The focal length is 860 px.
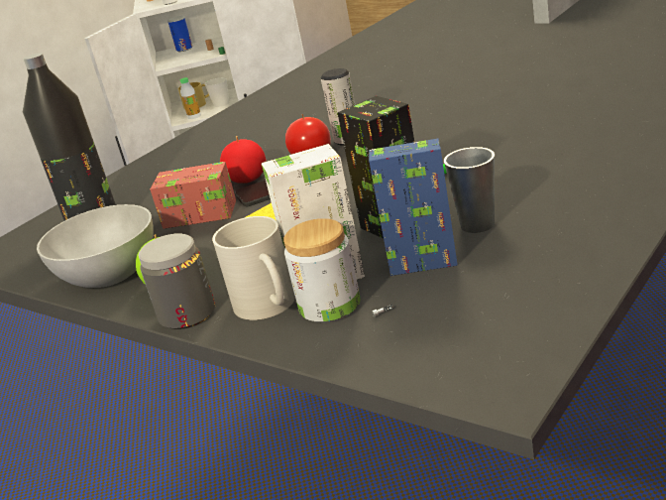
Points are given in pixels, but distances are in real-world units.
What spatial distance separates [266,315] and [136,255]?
252 mm

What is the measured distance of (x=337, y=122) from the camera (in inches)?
62.74

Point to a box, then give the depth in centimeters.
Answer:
(413, 206), 111.3 centimeters

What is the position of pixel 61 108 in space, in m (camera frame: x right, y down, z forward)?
(-0.419, -0.218, 1.342)

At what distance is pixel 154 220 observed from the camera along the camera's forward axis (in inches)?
58.28

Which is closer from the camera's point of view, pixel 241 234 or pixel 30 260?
pixel 241 234

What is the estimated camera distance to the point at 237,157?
1.501m

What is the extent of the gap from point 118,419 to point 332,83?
1.334 m

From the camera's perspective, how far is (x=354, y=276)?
1.091 meters

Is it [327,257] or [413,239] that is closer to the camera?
[327,257]

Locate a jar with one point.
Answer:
(176,281)

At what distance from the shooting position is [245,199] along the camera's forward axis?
57.58 inches

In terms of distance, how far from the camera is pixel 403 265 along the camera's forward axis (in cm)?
115.5

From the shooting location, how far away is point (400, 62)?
2013mm

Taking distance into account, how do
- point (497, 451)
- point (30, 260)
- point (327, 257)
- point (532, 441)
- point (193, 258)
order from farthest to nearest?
1. point (497, 451)
2. point (30, 260)
3. point (193, 258)
4. point (327, 257)
5. point (532, 441)

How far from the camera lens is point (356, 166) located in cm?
123.6

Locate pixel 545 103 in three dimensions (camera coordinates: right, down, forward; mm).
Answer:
(399, -274, 1607)

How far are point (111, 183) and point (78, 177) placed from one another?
0.953ft

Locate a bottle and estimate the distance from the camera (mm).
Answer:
(63,142), 1360 mm

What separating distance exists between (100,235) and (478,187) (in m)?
0.605
